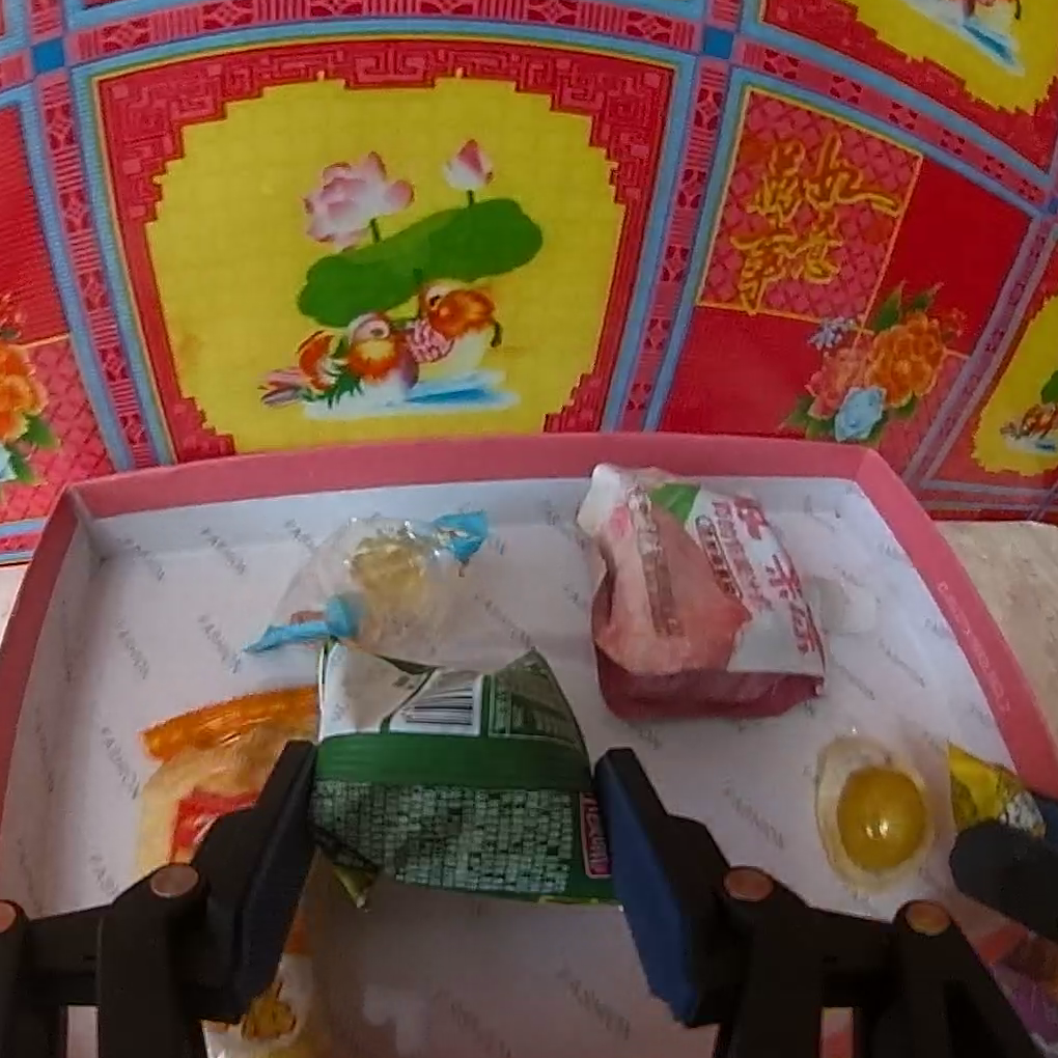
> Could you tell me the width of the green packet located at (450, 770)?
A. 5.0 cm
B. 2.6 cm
A
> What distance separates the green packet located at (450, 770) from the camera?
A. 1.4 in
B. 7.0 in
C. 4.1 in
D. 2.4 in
C
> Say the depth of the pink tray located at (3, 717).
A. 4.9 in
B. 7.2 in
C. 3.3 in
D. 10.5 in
A
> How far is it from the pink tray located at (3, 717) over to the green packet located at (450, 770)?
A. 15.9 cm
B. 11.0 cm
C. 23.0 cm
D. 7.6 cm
B
